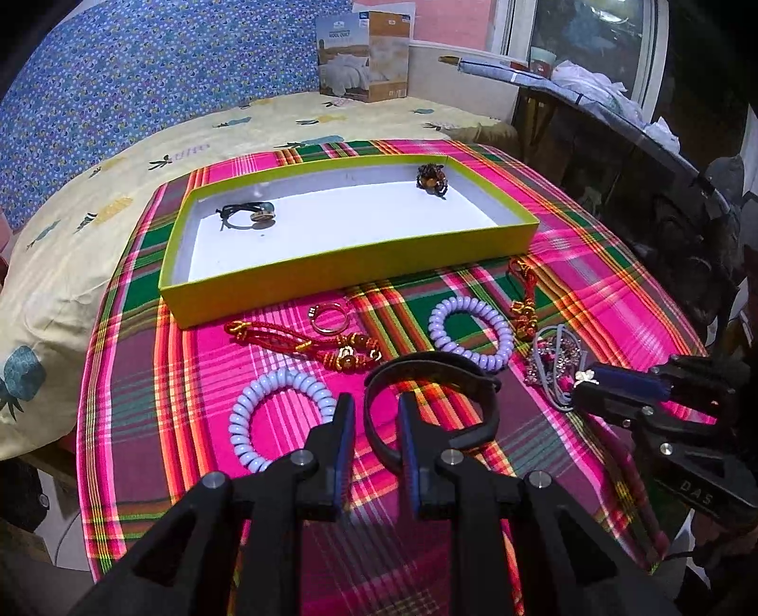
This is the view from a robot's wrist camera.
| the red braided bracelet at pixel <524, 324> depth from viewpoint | 17 cm. |
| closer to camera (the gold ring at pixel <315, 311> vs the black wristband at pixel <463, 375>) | The black wristband. |
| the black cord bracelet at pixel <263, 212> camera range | 22 cm. |
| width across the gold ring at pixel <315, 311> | 2 cm. |
